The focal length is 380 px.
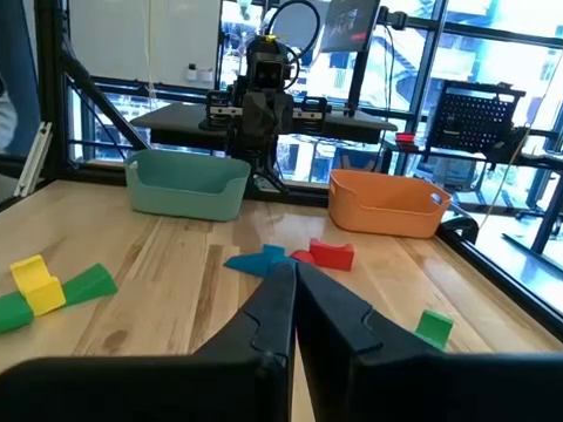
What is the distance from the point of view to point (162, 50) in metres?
2.94

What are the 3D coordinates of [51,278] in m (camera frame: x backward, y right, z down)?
(-0.345, -0.217, 0.064)

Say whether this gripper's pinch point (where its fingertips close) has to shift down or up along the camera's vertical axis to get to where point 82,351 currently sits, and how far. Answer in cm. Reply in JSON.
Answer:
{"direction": "down", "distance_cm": 10.0}

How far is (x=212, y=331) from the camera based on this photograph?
36.3 cm

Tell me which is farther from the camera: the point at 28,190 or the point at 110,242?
the point at 28,190

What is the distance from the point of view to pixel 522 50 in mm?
3482

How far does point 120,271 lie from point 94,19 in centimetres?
308.5

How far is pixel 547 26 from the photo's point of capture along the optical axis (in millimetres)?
3423

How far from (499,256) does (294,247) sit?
2956 mm

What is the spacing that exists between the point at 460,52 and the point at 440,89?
158.8 centimetres

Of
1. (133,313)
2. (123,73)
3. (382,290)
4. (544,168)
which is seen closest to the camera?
(133,313)

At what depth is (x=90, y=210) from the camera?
0.59 m

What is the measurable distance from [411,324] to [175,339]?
0.833 ft

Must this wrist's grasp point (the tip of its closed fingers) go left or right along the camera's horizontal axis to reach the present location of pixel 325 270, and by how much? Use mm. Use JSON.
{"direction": "right", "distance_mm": 54}

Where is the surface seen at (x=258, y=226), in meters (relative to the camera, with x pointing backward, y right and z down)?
(-0.629, -0.038, 0.026)

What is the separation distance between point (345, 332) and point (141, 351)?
1.004ft

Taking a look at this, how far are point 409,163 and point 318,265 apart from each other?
3259 millimetres

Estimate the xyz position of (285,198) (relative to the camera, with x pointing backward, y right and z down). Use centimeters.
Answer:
(-76.9, 0.7, -2.4)

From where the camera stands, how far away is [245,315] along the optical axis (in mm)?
73

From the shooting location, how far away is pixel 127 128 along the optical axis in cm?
69.1

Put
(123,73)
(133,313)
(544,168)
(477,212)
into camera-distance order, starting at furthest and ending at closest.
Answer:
(477,212) > (123,73) > (544,168) > (133,313)

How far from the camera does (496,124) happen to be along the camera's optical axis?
232.7 centimetres

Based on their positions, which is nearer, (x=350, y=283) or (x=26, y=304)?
(x=26, y=304)

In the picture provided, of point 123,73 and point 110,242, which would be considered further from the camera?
point 123,73

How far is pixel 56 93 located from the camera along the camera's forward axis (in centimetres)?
64.7

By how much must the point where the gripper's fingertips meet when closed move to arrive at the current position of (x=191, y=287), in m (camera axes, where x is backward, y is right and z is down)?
(-0.319, -0.107, 0.068)

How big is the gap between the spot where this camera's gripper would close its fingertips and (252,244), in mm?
455
